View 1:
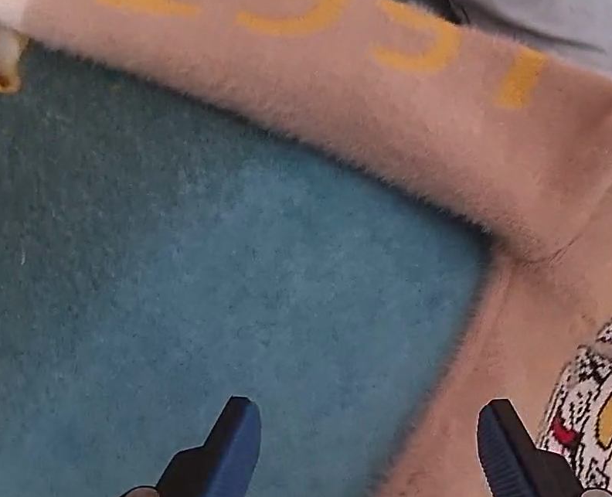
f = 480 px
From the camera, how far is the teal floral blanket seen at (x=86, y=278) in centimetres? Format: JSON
{"estimate_cm": 15.9}

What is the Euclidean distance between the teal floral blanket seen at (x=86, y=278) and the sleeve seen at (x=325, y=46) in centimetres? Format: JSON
{"estimate_cm": 14.2}

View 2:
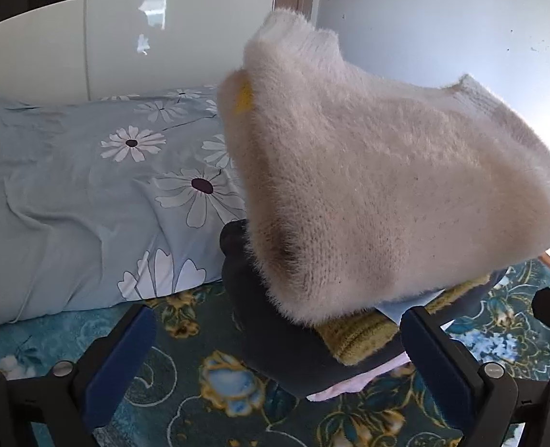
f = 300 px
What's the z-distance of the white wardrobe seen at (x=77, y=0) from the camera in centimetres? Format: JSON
{"estimate_cm": 83.9}

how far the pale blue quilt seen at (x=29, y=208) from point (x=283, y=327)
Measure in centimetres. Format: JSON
{"estimate_cm": 62.2}

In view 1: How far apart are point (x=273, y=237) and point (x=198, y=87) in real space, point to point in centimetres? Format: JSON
{"estimate_cm": 7.3}

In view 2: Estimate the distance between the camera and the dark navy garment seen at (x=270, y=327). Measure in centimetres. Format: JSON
{"estimate_cm": 27.8}

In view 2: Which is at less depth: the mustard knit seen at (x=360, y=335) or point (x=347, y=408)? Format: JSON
{"estimate": "mustard knit seen at (x=360, y=335)"}

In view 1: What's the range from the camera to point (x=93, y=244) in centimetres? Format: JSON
{"estimate_cm": 16.4}

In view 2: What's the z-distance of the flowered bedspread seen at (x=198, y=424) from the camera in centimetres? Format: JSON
{"estimate_cm": 28.9}

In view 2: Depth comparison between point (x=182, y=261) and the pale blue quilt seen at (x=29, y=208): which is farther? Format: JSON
{"estimate": "pale blue quilt seen at (x=29, y=208)"}

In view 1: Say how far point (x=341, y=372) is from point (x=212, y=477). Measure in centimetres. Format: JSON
{"estimate_cm": 10.6}

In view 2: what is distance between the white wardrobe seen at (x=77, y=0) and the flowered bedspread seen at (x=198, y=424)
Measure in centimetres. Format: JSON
{"estimate_cm": 160.3}

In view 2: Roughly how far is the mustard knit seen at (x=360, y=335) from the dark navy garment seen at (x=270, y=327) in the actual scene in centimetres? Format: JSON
{"estimate_cm": 9.1}

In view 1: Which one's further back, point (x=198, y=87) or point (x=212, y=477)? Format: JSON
{"estimate": "point (x=198, y=87)"}

